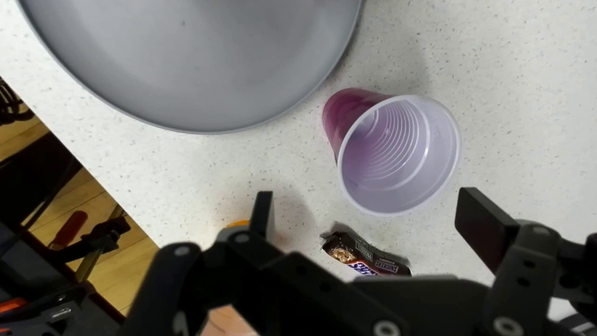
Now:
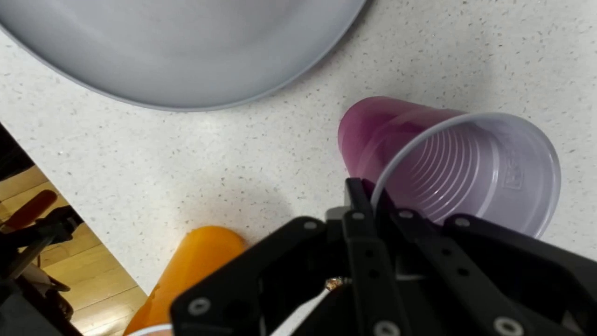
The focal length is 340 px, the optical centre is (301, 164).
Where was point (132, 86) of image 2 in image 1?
[180, 119]
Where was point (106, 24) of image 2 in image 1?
[158, 75]
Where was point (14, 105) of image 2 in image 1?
[86, 142]
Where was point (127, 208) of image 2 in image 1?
[175, 213]
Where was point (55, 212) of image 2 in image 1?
[98, 227]
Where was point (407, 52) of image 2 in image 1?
[381, 73]
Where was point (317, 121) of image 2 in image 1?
[319, 130]
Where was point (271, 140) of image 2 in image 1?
[285, 148]
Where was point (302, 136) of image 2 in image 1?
[309, 142]
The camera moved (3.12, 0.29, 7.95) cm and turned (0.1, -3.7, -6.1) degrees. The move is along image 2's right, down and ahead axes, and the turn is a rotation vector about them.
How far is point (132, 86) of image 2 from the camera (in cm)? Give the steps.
In image 1: (180, 119)
Lens distortion: small
Corrected for the turn = (180, 119) rotated by (-0.1, 3.7, 6.1) degrees = (209, 109)
Disparity in x = 209 - 132 = 77 px
Pixels from centre = 209 - 301 = -92 px
Depth = (focal length × move right - pixels from centre × move ahead) / disparity = (340 × 3.12 - (-92) × 7.95) / 77 = (1060.8 - (-731.4)) / 77 = 1792.2 / 77 = 23.3 cm
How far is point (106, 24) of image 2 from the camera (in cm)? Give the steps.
In image 1: (158, 75)
Lens distortion: small
Corrected for the turn = (158, 75) rotated by (-0.1, 3.7, 6.1) degrees = (193, 65)
Disparity in x = 193 - 106 = 87 px
Pixels from centre = 193 - 301 = -108 px
Depth = (focal length × move right - pixels from centre × move ahead) / disparity = (340 × 3.12 - (-108) × 7.95) / 87 = (1060.8 - (-858.6)) / 87 = 1919.4 / 87 = 22.1 cm
